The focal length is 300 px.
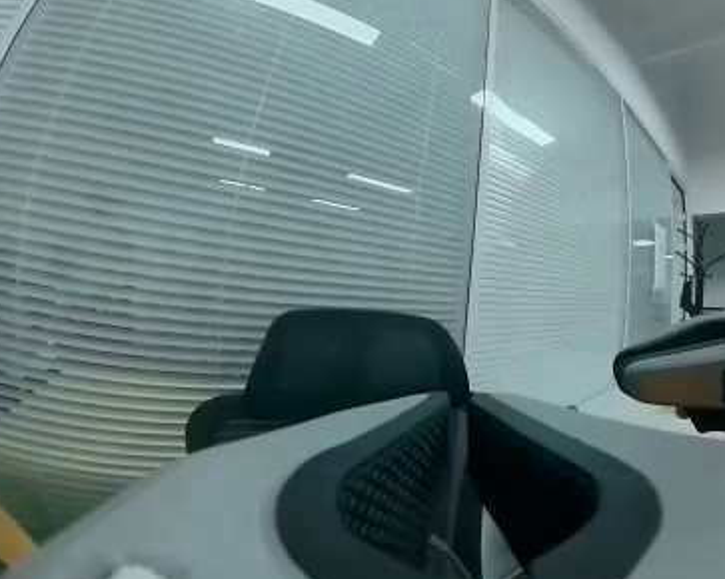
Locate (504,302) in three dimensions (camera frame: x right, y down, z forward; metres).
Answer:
(0.383, 0.043, 0.763)

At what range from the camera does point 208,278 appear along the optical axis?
526 millimetres

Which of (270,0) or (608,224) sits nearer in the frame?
(270,0)

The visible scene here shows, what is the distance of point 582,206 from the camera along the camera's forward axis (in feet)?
2.991

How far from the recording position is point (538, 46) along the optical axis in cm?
77.9

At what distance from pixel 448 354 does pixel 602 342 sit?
102.3 centimetres

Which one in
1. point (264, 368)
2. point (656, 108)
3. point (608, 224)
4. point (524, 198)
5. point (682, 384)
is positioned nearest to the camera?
point (682, 384)

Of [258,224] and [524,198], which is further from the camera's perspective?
[524,198]

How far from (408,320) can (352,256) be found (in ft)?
0.592

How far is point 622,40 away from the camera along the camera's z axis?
1121 millimetres

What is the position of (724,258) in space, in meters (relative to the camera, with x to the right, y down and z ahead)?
(3.629, -0.192, 1.668)

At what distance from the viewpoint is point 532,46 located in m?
0.769

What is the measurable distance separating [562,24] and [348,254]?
1372mm

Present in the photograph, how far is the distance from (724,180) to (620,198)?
240.0cm

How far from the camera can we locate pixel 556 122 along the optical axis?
0.828 m

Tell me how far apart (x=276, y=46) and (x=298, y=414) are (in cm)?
67.4

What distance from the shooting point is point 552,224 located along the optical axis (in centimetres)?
83.5

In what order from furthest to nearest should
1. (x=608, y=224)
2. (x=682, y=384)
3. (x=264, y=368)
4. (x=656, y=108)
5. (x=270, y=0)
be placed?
(x=656, y=108)
(x=608, y=224)
(x=270, y=0)
(x=264, y=368)
(x=682, y=384)

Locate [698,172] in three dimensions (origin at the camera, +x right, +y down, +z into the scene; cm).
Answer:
(341.5, -116.2, 172.5)

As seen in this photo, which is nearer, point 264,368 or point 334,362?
point 264,368

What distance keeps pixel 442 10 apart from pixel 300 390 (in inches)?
39.21

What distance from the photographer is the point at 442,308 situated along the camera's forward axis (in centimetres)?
70.6

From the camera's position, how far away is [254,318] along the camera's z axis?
1.843ft
